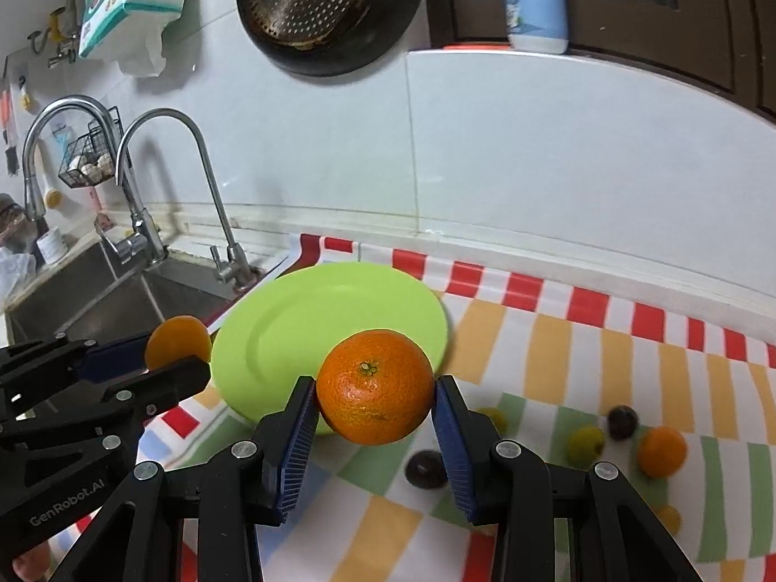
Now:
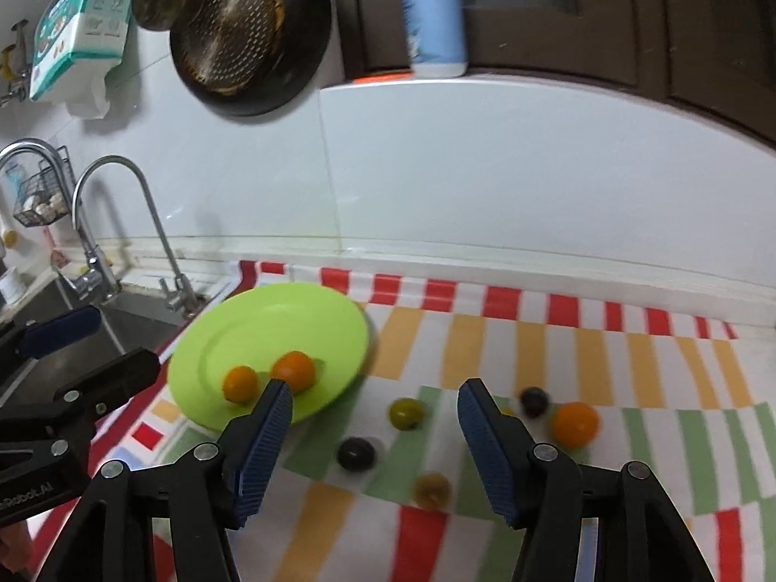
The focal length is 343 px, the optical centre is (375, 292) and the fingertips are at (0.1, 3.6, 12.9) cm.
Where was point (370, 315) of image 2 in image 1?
[447, 307]
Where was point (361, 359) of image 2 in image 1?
[437, 356]
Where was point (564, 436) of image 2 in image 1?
[650, 464]
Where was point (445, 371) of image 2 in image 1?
[529, 378]
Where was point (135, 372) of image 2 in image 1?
[186, 379]
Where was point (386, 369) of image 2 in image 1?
[465, 369]
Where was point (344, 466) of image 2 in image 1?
[412, 481]
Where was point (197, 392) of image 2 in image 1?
[244, 378]
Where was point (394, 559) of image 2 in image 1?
out of view
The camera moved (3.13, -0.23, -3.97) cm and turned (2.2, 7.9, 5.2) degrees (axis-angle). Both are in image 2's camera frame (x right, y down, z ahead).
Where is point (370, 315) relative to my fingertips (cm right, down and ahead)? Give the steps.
In image 1: (447, 307)
Lens distortion: small
Corrected for the turn = (447, 307) rotated by (-2.2, -7.9, -5.2) degrees = (400, 315)
Parallax in x = 400 − 370 = 30 px
Pixels from centre = 400 − 375 = 25 px
Depth = (focal length × move right − pixels from centre × move ahead) ÷ parallax = (343 × 3.13 − 25 × (-3.97)) ÷ 30 = (1073.59 − (-99.25)) ÷ 30 = 1172.84 ÷ 30 = 39.1 cm
Right of the camera = (x − centre x) × depth ÷ focal length = (370 − 375) × 39.1 ÷ 343 = -0.6 cm
Down from the camera = (y − centre y) × depth ÷ focal length = (315 − 292) × 39.1 ÷ 343 = 2.6 cm
Offset = (right, down, depth) − fingertips = (-0.6, 2.6, 39.1) − (0.1, 3.6, 12.9) = (-0.7, -1.0, 26.2) cm
Between the fingers? no
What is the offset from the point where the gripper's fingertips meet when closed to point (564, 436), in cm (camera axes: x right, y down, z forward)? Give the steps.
In image 1: (650, 464)
Lens distortion: too large to triangulate
Depth by eye ≈ 21.2 cm
Right of the camera ≈ 14.2 cm
Down from the camera ≈ 10.8 cm
Offset = (right, down, depth) − fingertips = (14.2, 10.8, 21.2) − (0.1, 3.6, 12.9) = (14.1, 7.2, 8.3) cm
Between the fingers? no
